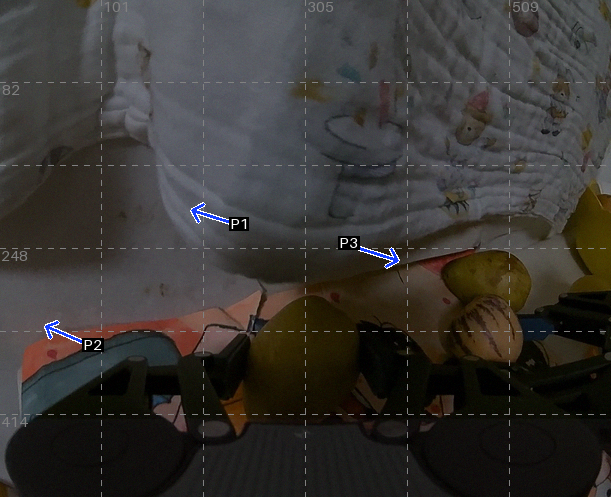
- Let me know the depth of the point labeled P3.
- 18.8 centimeters
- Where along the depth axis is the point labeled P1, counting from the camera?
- 7.3 centimeters
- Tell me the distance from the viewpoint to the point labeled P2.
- 13.7 centimeters
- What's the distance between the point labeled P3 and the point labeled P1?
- 14.6 centimeters
